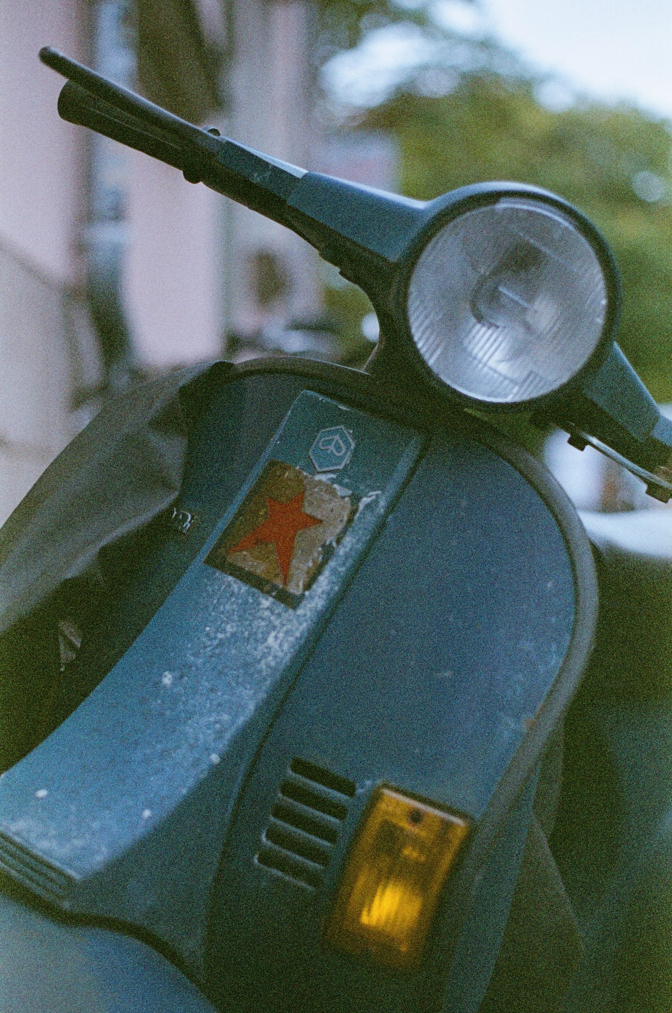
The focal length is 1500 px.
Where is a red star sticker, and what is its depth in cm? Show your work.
Position in the image: (279, 530)
Endpoints: (229, 555), (303, 493)
Span in pixels = √((303 − 229)² + (555 − 493)²) = 97 px
Physical span ≈ 7.0 cm
Depth = focal length × physical span / span in pixels = 1500 × 7.0 / 97 = 108.2 cm
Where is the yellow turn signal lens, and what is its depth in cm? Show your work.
Position in the image: (394, 879)
Endpoints: (366, 954), (423, 802)
Span in pixels = √((423 − 366)² + (954 − 802)²) = 162 px
Physical span ≈ 10.7 cm
Depth = focal length × physical span / span in pixels = 1500 × 10.7 / 162 = 99.1 cm
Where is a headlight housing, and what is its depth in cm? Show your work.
Position in the image: (510, 300)
Endpoints: (457, 393), (560, 209)
Span in pixels = √((560 − 457)² + (393 − 209)²) = 211 px
Physical span ≈ 14.8 cm
Depth = focal length × physical span / span in pixels = 1500 × 14.8 / 211 = 105.2 cm
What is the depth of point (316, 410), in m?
1.122
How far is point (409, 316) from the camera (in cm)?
104.5
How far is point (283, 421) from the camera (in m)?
1.130
